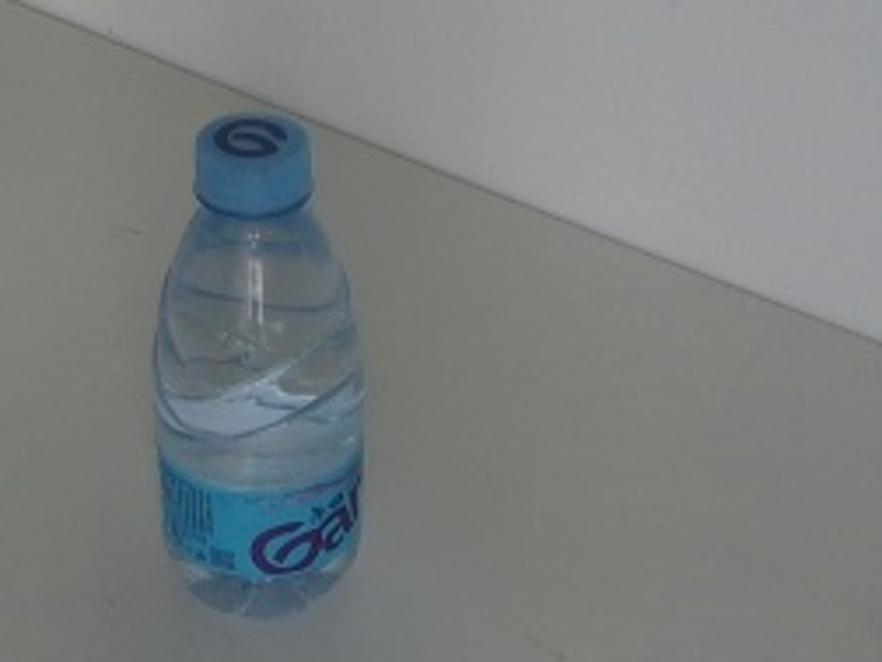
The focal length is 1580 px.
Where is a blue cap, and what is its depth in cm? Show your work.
Position in the image: (253, 145)
Opposite edges: (197, 166), (309, 166)
Span in the image = 309 - 197 = 112 px
Real span ~ 3.0 cm
Depth = focal length * real span / span in the image = 1580 * 3.0 / 112 = 42.3 cm
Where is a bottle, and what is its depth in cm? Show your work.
Position in the image: (260, 380)
Opposite edges: (155, 366), (362, 366)
Span in the image = 362 - 155 = 207 px
Real span ~ 5.9 cm
Depth = focal length * real span / span in the image = 1580 * 5.9 / 207 = 45.0 cm
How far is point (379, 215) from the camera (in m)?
0.684
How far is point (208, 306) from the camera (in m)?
0.435
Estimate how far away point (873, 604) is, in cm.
51.9
